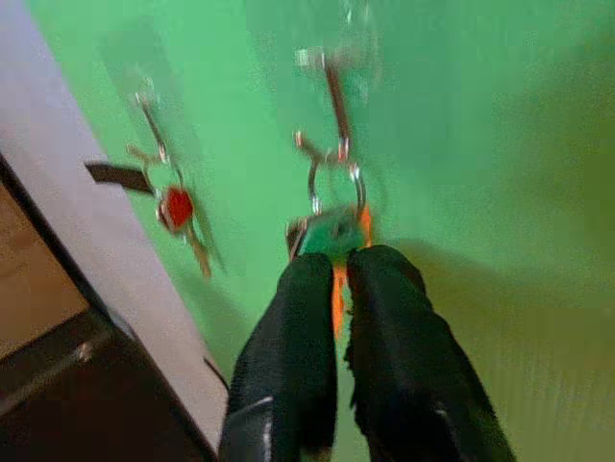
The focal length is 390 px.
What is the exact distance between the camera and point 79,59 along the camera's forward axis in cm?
17.4

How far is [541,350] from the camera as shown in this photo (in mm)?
88

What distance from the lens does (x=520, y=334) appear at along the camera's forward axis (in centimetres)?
8.9

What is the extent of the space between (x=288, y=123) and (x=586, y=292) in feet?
0.25

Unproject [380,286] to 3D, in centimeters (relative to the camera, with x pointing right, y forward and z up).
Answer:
(1.5, 8.3, -1.3)

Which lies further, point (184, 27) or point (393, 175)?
point (184, 27)

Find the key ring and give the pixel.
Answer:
(335, 183)

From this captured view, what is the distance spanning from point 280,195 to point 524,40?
7.8 cm

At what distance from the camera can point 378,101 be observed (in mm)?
80

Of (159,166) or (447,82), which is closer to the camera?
(447,82)

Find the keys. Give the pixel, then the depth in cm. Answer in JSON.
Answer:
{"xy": [332, 235], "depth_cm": 10.8}

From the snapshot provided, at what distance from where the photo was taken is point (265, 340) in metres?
0.07

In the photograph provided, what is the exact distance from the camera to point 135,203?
0.24 metres

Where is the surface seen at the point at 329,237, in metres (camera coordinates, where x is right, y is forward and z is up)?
(0.006, 0.109, -0.003)

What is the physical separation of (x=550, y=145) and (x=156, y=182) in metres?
0.17

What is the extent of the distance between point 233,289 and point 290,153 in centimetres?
11.0

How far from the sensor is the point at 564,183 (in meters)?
0.07

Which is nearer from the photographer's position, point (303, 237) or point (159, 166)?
point (303, 237)

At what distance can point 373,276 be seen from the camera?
0.09m
